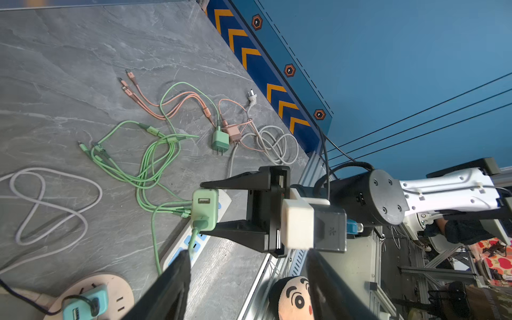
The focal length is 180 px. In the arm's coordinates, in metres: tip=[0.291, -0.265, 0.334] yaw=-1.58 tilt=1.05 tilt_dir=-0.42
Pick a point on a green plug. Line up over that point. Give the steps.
Green plug: pixel (221, 137)
Where the gripper would land: (146, 253)
Error right in the image ~ 0.120 m
Error up in the image ~ 0.261 m
Image right, in the arm's axes = (cos(yaw), sin(yaw)) = (cos(-1.58), sin(-1.58)) = (-0.009, -1.000)
Image up, in the arm's axes = (-sin(yaw), cos(yaw)) = (1.000, -0.009)
Move = error right * image right + error up * image up = 0.120 * (-0.009, -1.000) + 0.261 * (1.000, -0.009) = (0.260, -0.122) m
Goal = tip + move = (0.291, -0.265) + (0.260, -0.122) = (0.551, -0.387) m
Distance to move = sqrt(0.260**2 + (-0.122)**2) = 0.287 m
Lined up before the move (within 0.02 m)? 0.287 >= 0.02, so no
